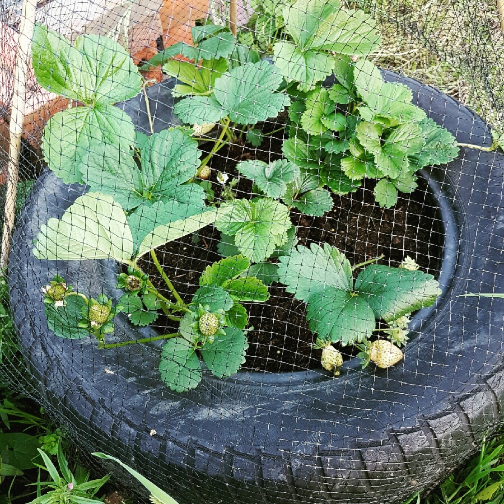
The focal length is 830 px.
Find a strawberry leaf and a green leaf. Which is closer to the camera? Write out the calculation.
Strawberry leaf: at (395, 290), depth ≈ 68.7 cm
Green leaf: at (238, 97), depth ≈ 76.3 cm
Depths: 68.7 < 76.3
Closer to the camera: strawberry leaf
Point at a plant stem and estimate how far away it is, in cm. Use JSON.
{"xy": [138, 341], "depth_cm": 71.3}
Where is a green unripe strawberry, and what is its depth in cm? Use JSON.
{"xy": [384, 353], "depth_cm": 68.4}
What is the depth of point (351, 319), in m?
0.678
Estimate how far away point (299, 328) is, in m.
0.771
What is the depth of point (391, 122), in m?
0.774
